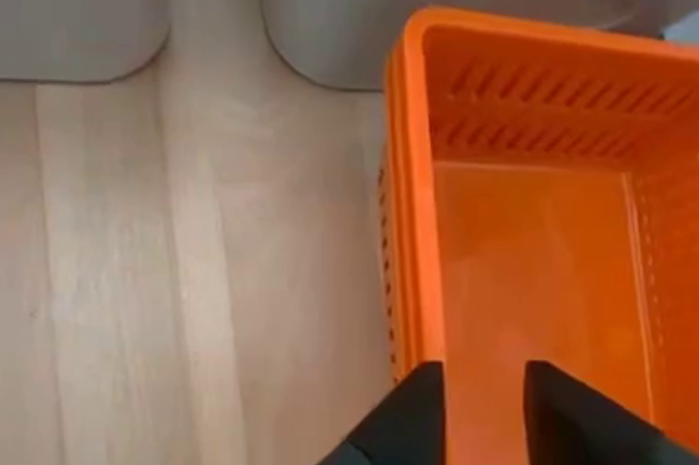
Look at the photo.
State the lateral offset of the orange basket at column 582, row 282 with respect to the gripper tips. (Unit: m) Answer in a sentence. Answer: Measured sideways from the fingers, the position of the orange basket at column 582, row 282 is 0.043 metres right.
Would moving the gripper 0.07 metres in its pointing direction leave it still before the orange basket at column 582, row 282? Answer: yes
